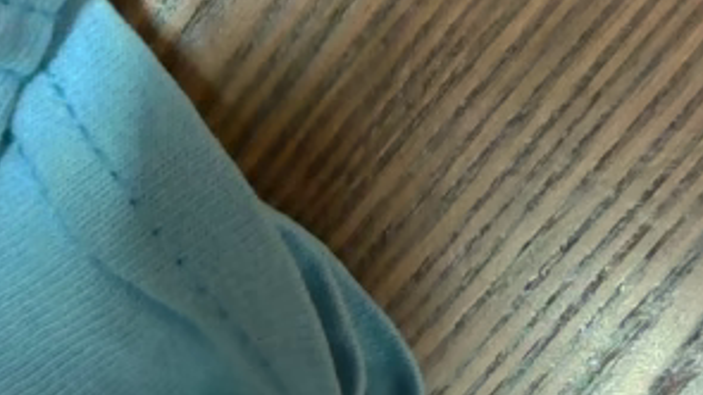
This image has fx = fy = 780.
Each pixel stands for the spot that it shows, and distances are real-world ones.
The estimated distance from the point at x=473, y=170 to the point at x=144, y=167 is four centimetres.
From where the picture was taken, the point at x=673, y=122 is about nine centimetres away.
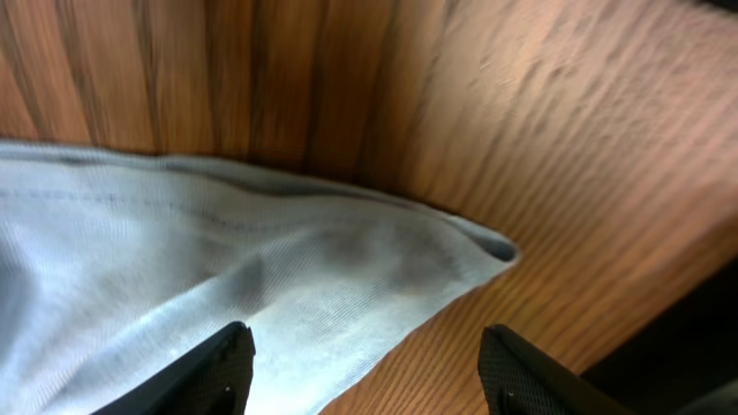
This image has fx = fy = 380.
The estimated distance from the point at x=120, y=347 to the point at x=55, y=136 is eight centimetres.
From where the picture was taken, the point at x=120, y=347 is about twelve centimetres away.
